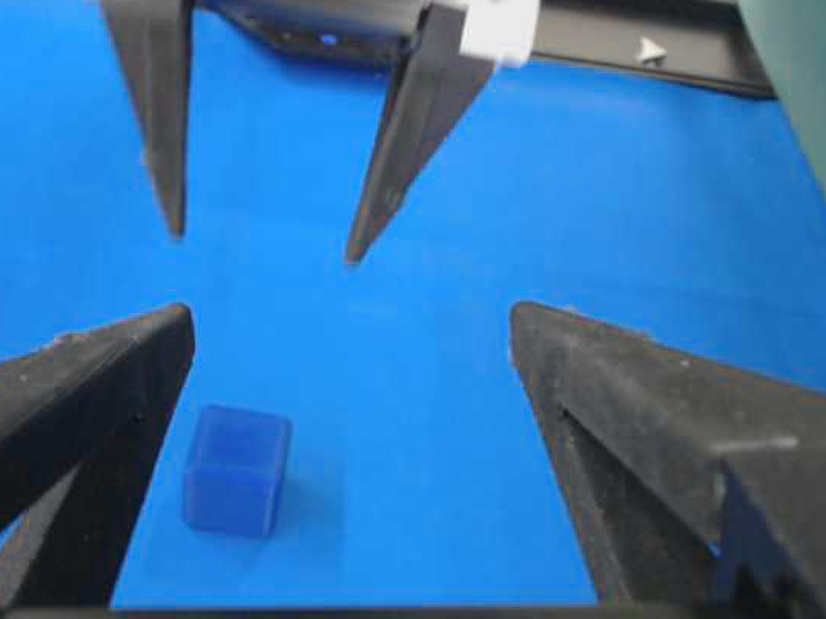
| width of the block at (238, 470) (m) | 0.038 |
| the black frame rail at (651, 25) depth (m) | 0.829 |
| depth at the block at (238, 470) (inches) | 15.6 |
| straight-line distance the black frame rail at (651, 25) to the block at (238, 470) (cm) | 59.4 |
